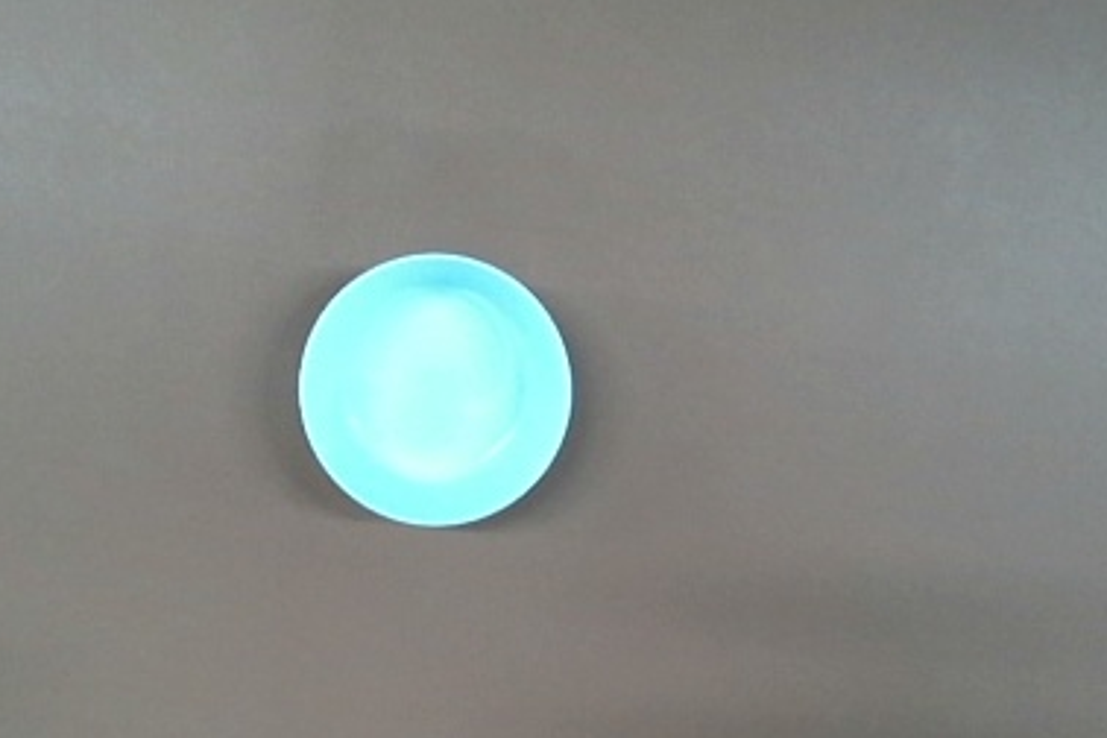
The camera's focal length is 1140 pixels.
Operator: Does the blue bowl measure less than 3 inches from side to side? (yes/no)
Robot: No
